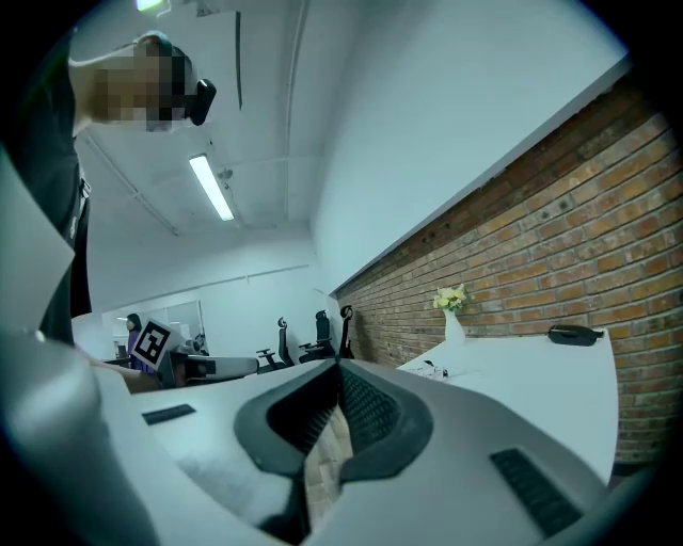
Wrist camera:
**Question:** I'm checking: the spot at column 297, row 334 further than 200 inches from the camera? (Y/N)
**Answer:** N

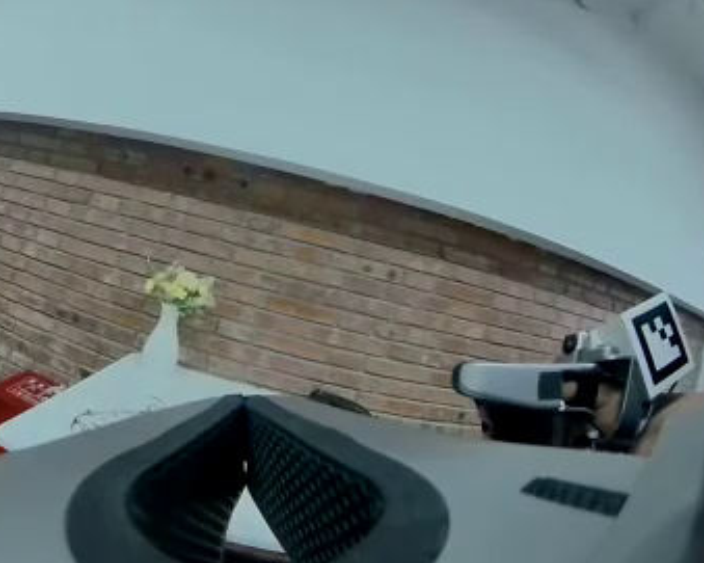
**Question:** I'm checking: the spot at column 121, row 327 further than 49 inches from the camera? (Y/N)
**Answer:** N

